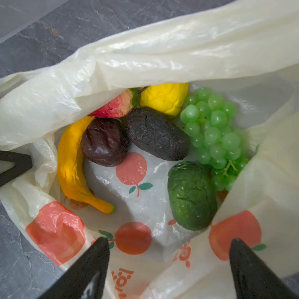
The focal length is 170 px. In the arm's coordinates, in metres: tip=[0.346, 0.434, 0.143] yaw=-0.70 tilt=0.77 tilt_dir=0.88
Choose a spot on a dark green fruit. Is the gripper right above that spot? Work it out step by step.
Dark green fruit: at (191, 195)
Where the gripper would land: (169, 222)
Gap right in the image ~ 0.023 m
Gap up in the image ~ 0.029 m
Image right, in the arm's axes = (cos(yaw), sin(yaw)) = (cos(-0.70), sin(-0.70)) = (0.765, -0.644)
Image up, in the arm's axes = (-sin(yaw), cos(yaw)) = (0.644, 0.765)
Move = gap right * image right + gap up * image up = 0.023 * (0.765, -0.644) + 0.029 * (0.644, 0.765) = (0.036, 0.007) m
Goal = tip + move = (0.346, 0.434) + (0.036, 0.007) = (0.382, 0.441) m
Length of the move = sqrt(0.036**2 + 0.007**2) = 0.037 m
Lined up (within 0.02 m)? 0.037 >= 0.02, so no
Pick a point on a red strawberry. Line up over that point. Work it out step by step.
Red strawberry: at (115, 106)
Where the gripper would land: (169, 222)
Gap right in the image ~ -0.061 m
Gap up in the image ~ 0.121 m
Image right, in the arm's axes = (cos(yaw), sin(yaw)) = (cos(-0.70), sin(-0.70)) = (0.765, -0.644)
Image up, in the arm's axes = (-sin(yaw), cos(yaw)) = (0.644, 0.765)
Move = gap right * image right + gap up * image up = -0.061 * (0.765, -0.644) + 0.121 * (0.644, 0.765) = (0.031, 0.132) m
Goal = tip + move = (0.346, 0.434) + (0.031, 0.132) = (0.377, 0.566) m
Length of the move = sqrt(0.031**2 + 0.132**2) = 0.136 m
Already lined up (within 0.02 m)? 0.136 >= 0.02, so no
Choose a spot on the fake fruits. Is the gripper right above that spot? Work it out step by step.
Fake fruits: at (156, 134)
Where the gripper would land: (169, 222)
Gap right in the image ~ -0.015 m
Gap up in the image ~ 0.095 m
Image right, in the arm's axes = (cos(yaw), sin(yaw)) = (cos(-0.70), sin(-0.70)) = (0.765, -0.644)
Image up, in the arm's axes = (-sin(yaw), cos(yaw)) = (0.644, 0.765)
Move = gap right * image right + gap up * image up = -0.015 * (0.765, -0.644) + 0.095 * (0.644, 0.765) = (0.050, 0.082) m
Goal = tip + move = (0.346, 0.434) + (0.050, 0.082) = (0.396, 0.516) m
Length of the move = sqrt(0.050**2 + 0.082**2) = 0.096 m
Lined up (within 0.02 m)? 0.096 >= 0.02, so no
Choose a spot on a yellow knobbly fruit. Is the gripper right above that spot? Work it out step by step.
Yellow knobbly fruit: at (163, 97)
Where the gripper would land: (169, 222)
Gap right in the image ~ -0.006 m
Gap up in the image ~ 0.137 m
Image right, in the arm's axes = (cos(yaw), sin(yaw)) = (cos(-0.70), sin(-0.70)) = (0.765, -0.644)
Image up, in the arm's axes = (-sin(yaw), cos(yaw)) = (0.644, 0.765)
Move = gap right * image right + gap up * image up = -0.006 * (0.765, -0.644) + 0.137 * (0.644, 0.765) = (0.084, 0.109) m
Goal = tip + move = (0.346, 0.434) + (0.084, 0.109) = (0.430, 0.543) m
Length of the move = sqrt(0.084**2 + 0.109**2) = 0.138 m
Lined up (within 0.02 m)? 0.138 >= 0.02, so no
